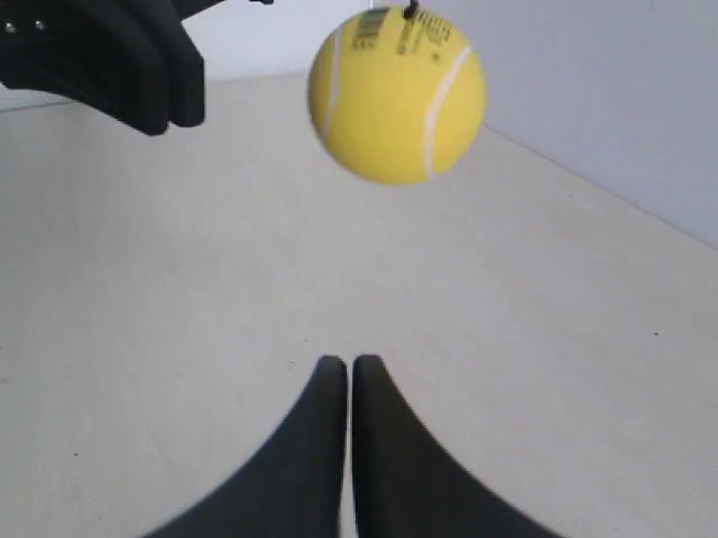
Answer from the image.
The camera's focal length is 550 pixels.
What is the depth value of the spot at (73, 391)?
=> approx. 33.0cm
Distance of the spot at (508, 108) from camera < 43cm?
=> no
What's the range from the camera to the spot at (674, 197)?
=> approx. 50.8cm
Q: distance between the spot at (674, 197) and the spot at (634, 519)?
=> approx. 33.5cm
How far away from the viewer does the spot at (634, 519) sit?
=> approx. 26.9cm
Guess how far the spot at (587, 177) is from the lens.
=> approx. 59.0cm
